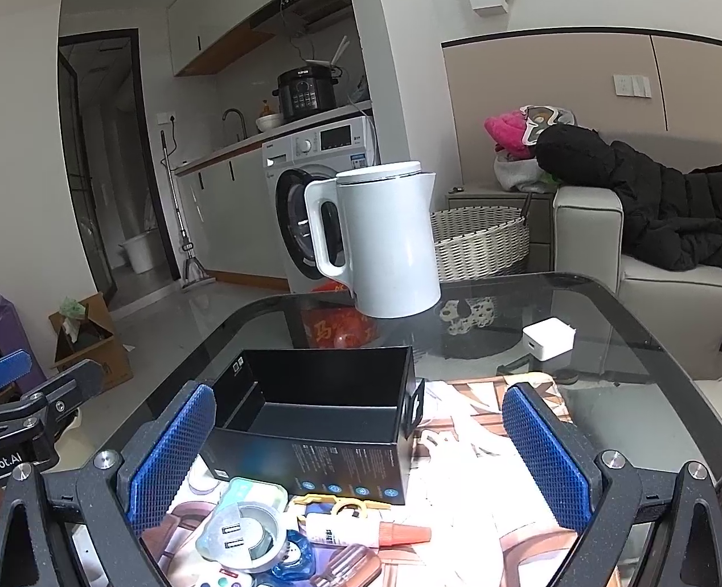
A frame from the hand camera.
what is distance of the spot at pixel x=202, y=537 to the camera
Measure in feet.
~0.6 feet
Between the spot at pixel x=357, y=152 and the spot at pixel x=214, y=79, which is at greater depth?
the spot at pixel x=214, y=79
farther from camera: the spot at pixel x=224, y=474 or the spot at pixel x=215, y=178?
the spot at pixel x=215, y=178
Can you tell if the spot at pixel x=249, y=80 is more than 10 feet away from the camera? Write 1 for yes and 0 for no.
0
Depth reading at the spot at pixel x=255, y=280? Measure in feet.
~7.0 feet
